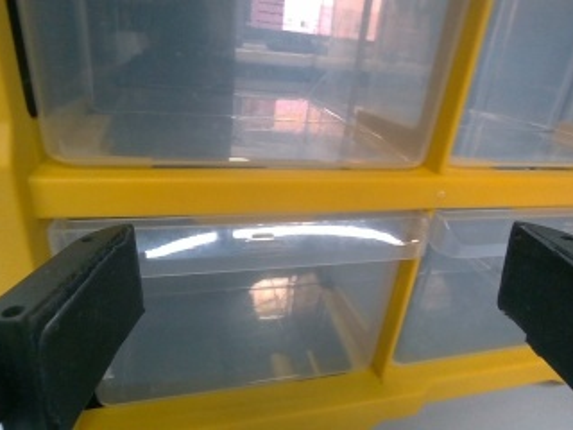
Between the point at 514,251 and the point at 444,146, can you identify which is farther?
the point at 444,146

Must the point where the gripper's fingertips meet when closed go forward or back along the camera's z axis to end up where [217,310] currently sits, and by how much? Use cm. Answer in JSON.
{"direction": "forward", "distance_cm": 2.5}

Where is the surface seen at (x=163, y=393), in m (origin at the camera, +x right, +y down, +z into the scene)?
(-0.047, 0.068, 0.146)

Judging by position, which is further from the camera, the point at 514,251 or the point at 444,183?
the point at 444,183

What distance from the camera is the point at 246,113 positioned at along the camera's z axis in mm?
111

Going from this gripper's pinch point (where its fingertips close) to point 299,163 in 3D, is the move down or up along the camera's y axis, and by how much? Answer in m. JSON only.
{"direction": "up", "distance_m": 0.023}

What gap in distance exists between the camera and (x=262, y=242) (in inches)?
4.59

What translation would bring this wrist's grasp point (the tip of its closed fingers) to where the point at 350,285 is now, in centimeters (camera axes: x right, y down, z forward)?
(1.6, 1.9, 3.4)

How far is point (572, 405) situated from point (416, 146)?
17.2 centimetres

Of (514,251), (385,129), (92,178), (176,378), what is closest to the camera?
(514,251)

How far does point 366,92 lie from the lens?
117 millimetres

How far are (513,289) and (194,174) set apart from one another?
80 mm

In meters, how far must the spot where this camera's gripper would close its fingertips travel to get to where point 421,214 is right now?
0.042

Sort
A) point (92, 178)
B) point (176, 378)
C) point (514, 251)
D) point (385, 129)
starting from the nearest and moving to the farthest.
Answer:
point (514, 251) → point (92, 178) → point (385, 129) → point (176, 378)

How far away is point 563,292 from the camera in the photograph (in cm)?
6.3

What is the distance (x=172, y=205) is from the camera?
10.5 centimetres

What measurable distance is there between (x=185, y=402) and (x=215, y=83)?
0.117 metres

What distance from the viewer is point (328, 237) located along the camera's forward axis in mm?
123

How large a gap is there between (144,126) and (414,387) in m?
0.150

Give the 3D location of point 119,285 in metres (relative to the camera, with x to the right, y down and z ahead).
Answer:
(-0.036, 0.015, 0.082)

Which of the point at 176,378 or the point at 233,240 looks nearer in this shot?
the point at 233,240

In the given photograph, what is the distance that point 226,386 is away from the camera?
0.502 feet

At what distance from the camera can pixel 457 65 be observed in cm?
11.7

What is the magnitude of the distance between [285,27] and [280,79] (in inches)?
0.53

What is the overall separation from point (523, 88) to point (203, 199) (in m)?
0.113

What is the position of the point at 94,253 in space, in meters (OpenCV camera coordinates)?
(-0.039, 0.008, 0.077)

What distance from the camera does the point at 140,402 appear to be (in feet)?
0.474
